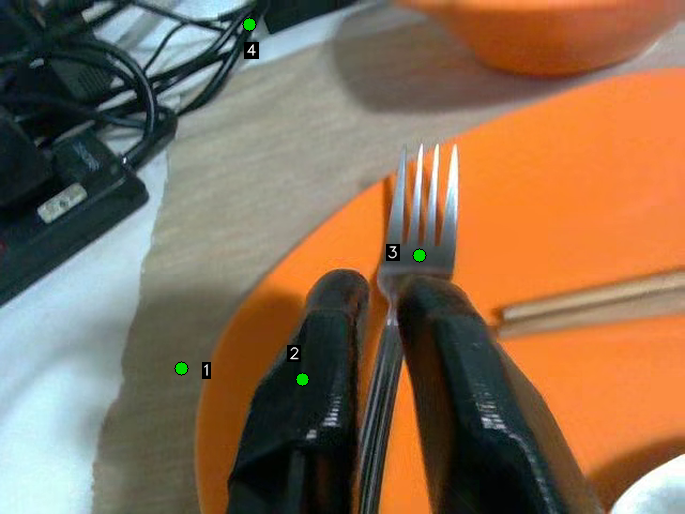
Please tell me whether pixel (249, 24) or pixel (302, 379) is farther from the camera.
pixel (249, 24)
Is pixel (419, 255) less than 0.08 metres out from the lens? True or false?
False
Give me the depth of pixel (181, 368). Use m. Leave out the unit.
0.160
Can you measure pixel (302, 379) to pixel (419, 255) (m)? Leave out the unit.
0.094
